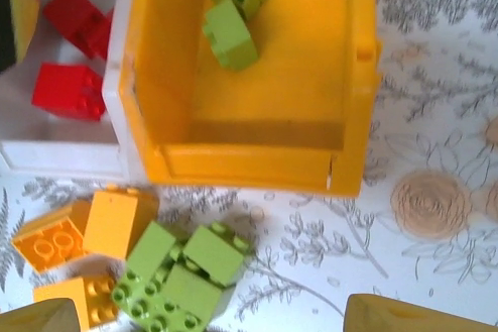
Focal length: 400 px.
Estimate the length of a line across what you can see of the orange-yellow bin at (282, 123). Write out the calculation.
Physical span ≈ 12.0 cm
Edge pixels: (124, 59), (377, 59)
Apparent span = 377 - 124 = 253 px
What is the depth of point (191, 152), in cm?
21.7
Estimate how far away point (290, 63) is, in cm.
25.6
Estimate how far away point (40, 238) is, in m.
0.257
